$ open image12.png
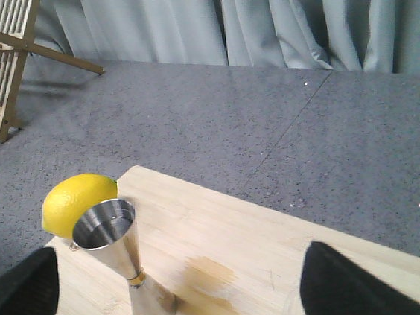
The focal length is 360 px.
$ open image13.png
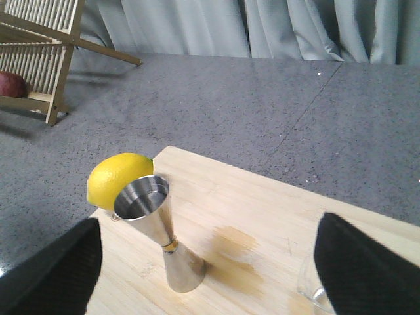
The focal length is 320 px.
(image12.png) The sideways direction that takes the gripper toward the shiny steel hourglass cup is left.
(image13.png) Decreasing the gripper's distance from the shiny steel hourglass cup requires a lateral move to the left.
